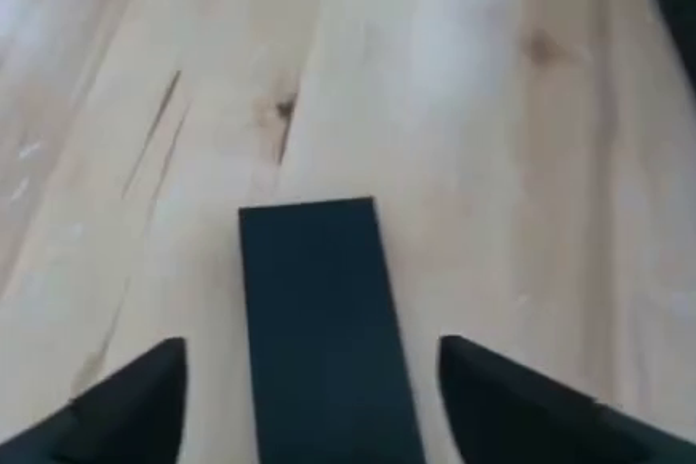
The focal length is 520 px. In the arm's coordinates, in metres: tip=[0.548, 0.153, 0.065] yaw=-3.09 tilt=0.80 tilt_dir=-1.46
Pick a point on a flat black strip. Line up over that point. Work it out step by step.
Flat black strip: pixel (314, 362)
Where the gripper would land: (317, 414)
Error right in the picture ≈ 0.000 m
Error up in the picture ≈ 0.016 m
Picture right, in the arm's axes = (cos(yaw), sin(yaw)) = (cos(-3.09), sin(-3.09)) = (-0.999, -0.052)
Picture up, in the arm's axes = (-sin(yaw), cos(yaw)) = (0.052, -0.999)
Move = error right × picture right + error up × picture up = 0.000 × (-0.999, -0.052) + 0.016 × (0.052, -0.999) = (0.001, -0.016) m
Target = tip + move = (0.548, 0.153) + (0.001, -0.016) = (0.549, 0.137) m
Distance to move = √(0.001² + (-0.016)²) = 0.016 m
Lined up before moving (within 0.02 m)? 0.016 < 0.02, so yes
